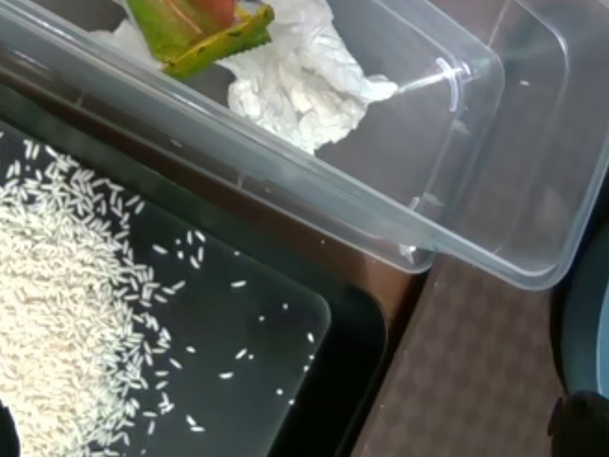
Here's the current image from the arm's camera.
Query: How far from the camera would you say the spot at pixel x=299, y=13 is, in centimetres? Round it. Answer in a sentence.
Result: The spot at pixel x=299, y=13 has a depth from the camera of 27cm.
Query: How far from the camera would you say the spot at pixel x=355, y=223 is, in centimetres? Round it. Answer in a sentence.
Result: The spot at pixel x=355, y=223 has a depth from the camera of 31cm.
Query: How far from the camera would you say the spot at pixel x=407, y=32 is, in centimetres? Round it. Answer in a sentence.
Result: The spot at pixel x=407, y=32 has a depth from the camera of 34cm.
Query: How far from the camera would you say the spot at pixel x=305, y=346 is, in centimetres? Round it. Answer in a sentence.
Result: The spot at pixel x=305, y=346 has a depth from the camera of 32cm.
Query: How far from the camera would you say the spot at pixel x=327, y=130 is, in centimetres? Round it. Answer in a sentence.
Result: The spot at pixel x=327, y=130 has a depth from the camera of 29cm.
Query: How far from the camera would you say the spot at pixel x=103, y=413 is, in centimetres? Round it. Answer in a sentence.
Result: The spot at pixel x=103, y=413 has a depth from the camera of 28cm.
